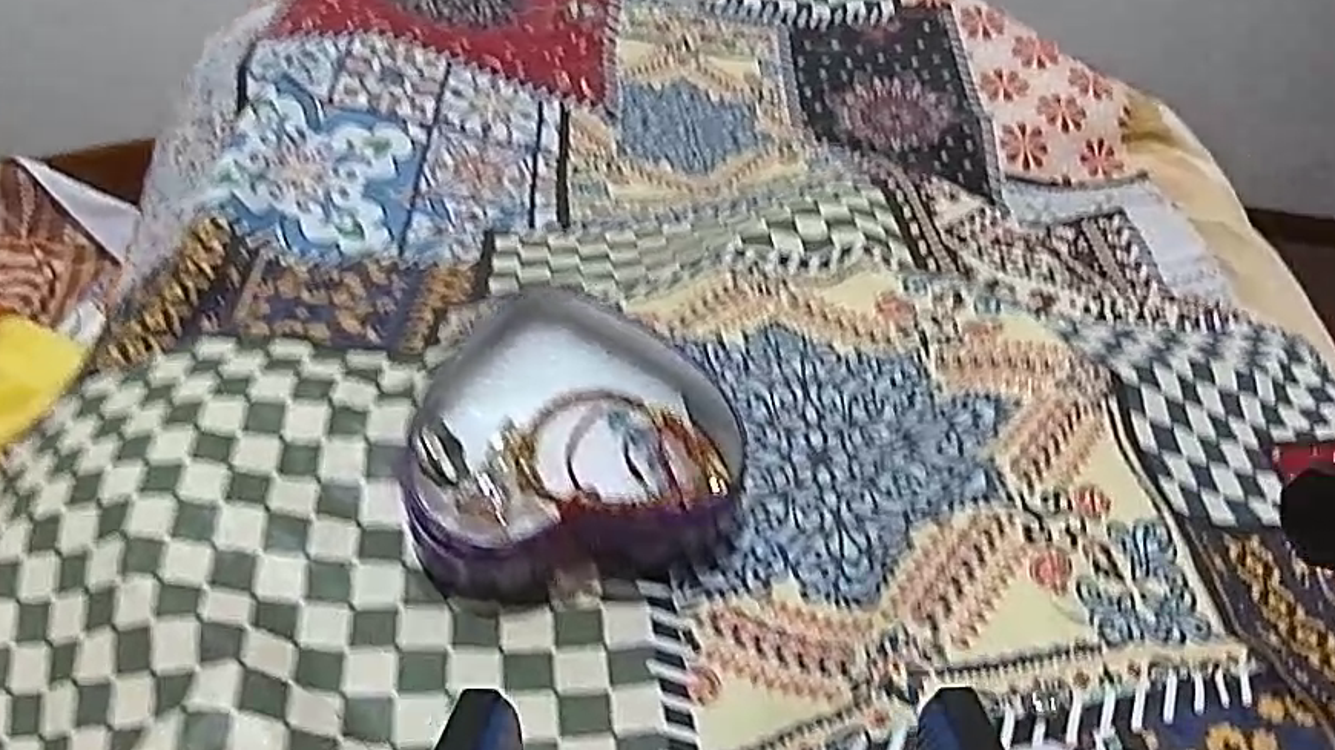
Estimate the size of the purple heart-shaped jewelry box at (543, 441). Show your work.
Physical span: about 10.0 cm
Endpoints: (399, 468), (731, 407)
Span in the image = sqrt((731 - 399)^2 + (468 - 407)^2) = 338 px
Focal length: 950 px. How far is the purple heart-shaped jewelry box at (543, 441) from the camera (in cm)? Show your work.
Depth = focal length * physical span / span in the image = 950 * 10.0 / 338 = 28.1 cm
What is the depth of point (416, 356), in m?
0.333
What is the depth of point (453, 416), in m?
0.271
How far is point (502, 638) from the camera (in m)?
0.259
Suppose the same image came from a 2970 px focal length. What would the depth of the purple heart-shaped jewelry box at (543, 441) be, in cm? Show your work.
Depth = focal length * physical span / span in the image = 2970 * 10.0 / 338 = 87.9 cm
